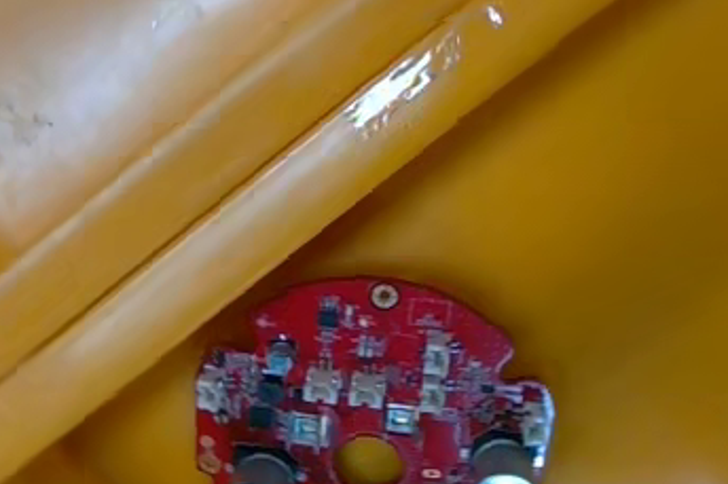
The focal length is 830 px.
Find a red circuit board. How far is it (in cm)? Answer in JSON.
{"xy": [310, 373], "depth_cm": 20.6}
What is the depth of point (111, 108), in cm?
20.4
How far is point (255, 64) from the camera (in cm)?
14.1
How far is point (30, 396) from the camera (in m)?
0.155
